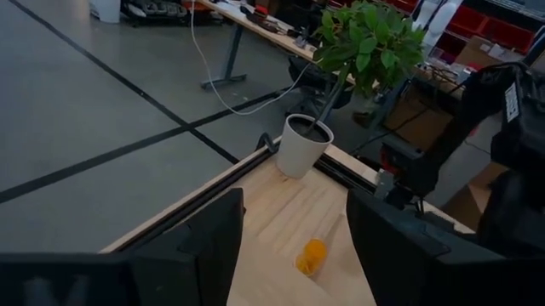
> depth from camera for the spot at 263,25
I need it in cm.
246.2 cm.
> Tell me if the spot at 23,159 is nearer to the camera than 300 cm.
Yes.
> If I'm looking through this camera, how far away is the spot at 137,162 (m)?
1.774 m.
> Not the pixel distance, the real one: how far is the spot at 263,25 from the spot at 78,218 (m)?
2.041 m.
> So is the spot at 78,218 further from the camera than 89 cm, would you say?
Yes.
